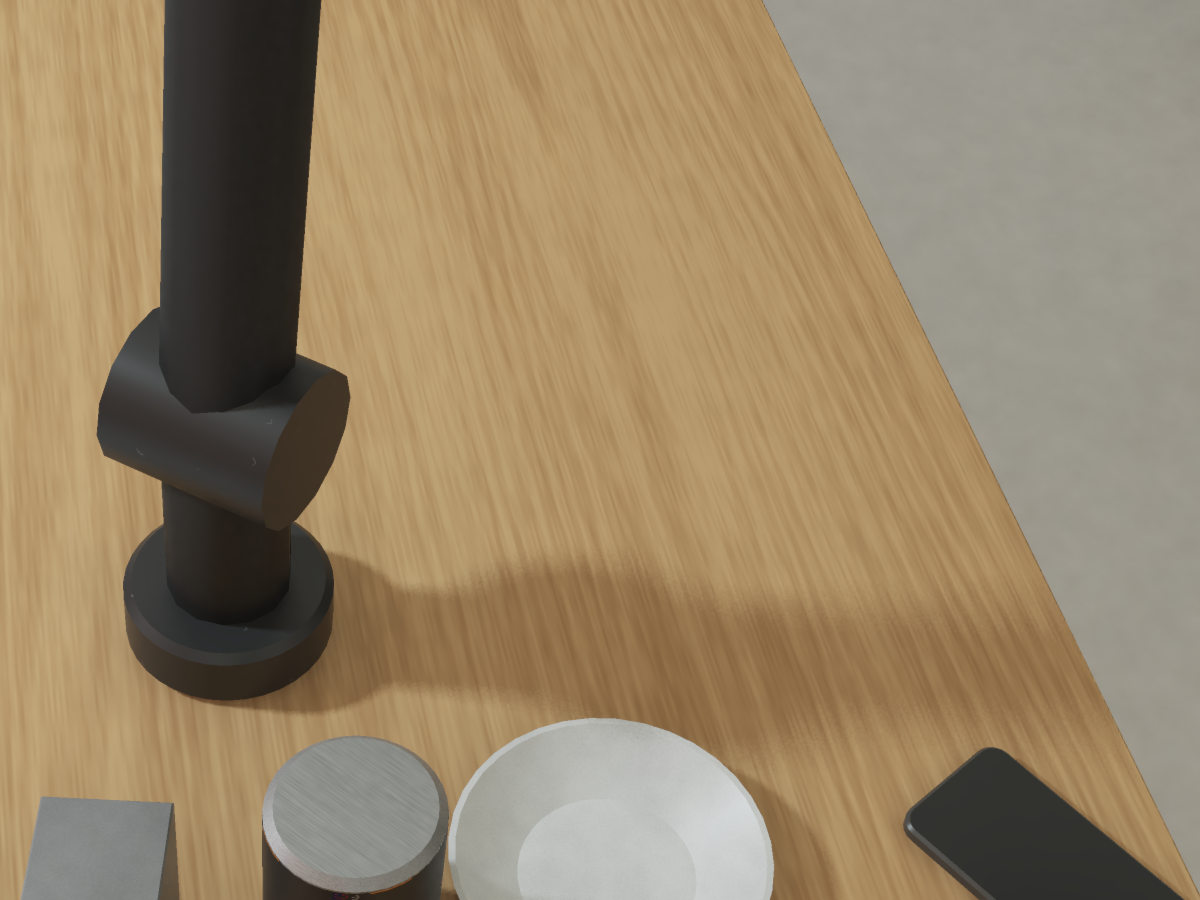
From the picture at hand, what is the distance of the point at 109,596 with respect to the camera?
103.3 cm

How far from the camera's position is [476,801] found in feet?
3.12

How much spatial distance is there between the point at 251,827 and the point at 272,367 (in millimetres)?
218

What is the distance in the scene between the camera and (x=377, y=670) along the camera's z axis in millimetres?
1021

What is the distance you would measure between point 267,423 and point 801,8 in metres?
2.35

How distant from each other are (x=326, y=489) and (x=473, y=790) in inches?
8.44

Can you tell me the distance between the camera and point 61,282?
1.18m

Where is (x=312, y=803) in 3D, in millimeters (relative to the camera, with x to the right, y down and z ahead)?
(-114, 140, 835)

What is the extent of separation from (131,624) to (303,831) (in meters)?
0.21

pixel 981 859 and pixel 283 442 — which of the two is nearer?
pixel 283 442

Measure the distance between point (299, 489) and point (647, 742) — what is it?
0.20 meters

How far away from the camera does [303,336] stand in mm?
1173

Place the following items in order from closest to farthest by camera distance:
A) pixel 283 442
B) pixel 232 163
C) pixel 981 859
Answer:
pixel 232 163 → pixel 283 442 → pixel 981 859

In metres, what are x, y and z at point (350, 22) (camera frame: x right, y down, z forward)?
(-0.163, -0.280, 1.380)

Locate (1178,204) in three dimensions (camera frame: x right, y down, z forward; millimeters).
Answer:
(790, -335, 2876)

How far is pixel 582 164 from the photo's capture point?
1306 millimetres

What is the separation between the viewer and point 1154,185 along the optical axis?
2.90m

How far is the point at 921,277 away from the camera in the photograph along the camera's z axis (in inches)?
106.65

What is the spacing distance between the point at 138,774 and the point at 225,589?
0.306 ft

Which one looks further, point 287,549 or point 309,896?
point 287,549

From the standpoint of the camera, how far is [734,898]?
938 mm

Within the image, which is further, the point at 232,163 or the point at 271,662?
the point at 271,662

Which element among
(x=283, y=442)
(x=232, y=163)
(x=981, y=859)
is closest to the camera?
(x=232, y=163)
